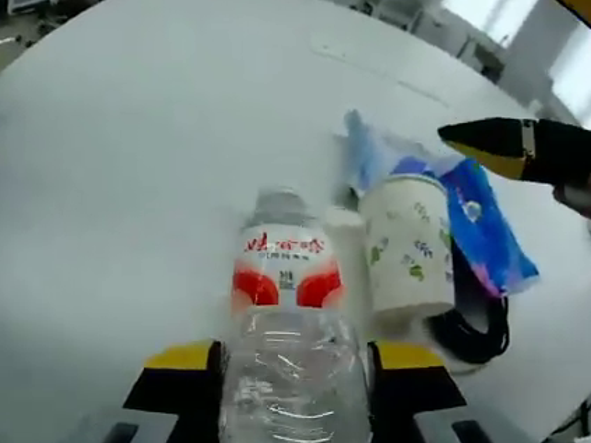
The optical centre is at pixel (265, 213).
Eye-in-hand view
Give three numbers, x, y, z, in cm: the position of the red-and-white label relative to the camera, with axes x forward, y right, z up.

[9.2, 0.0, -1.6]

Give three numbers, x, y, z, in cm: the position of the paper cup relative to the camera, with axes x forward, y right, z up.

[17.1, 7.2, 0.3]

